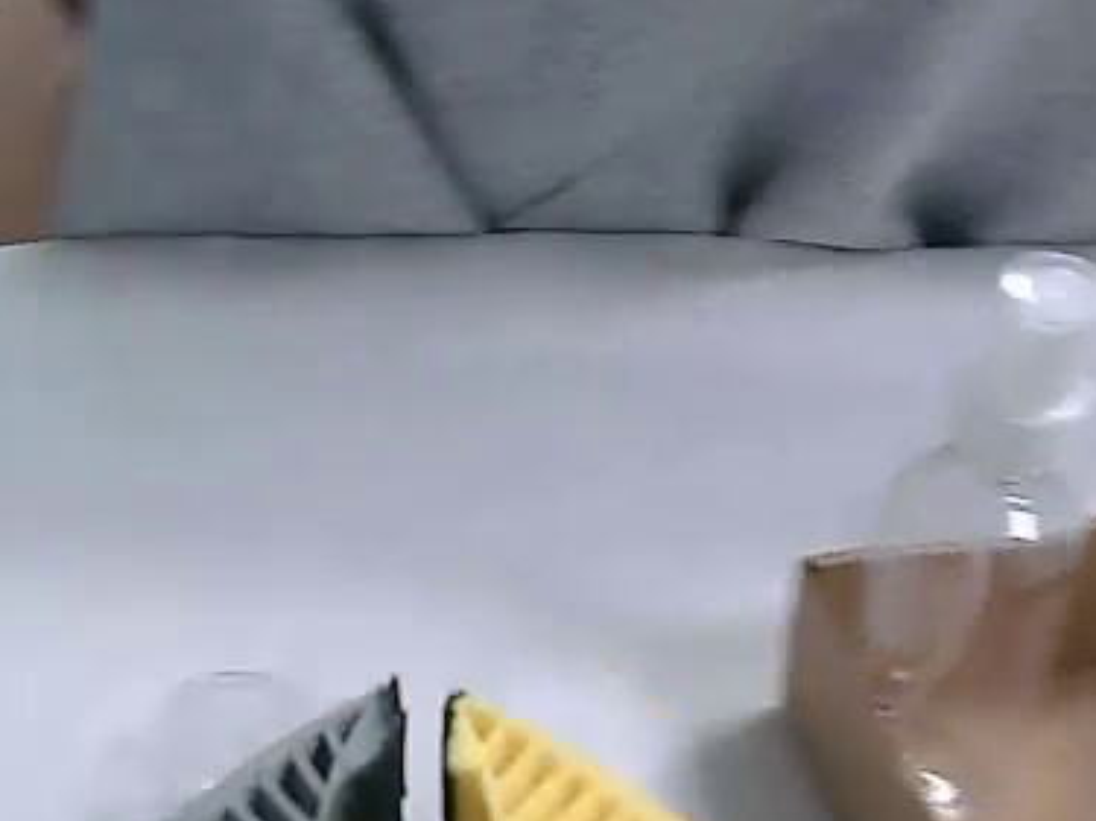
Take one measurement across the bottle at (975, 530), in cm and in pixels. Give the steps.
Physical span ≈ 4.0 cm
Edge pixels: (883, 505), (1080, 559)
Apparent span = √((1080 - 883)² + (559 - 505)²) = 204 px
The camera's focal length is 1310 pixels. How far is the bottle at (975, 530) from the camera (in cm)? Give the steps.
Depth = focal length · physical span / apparent span = 1310 · 4.0 / 204 = 25.7 cm
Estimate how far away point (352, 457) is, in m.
0.394
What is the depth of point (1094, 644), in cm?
32.7
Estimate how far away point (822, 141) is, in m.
0.414
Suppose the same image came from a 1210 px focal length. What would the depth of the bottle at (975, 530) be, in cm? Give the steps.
Depth = focal length · physical span / apparent span = 1210 · 4.0 / 204 = 23.7 cm
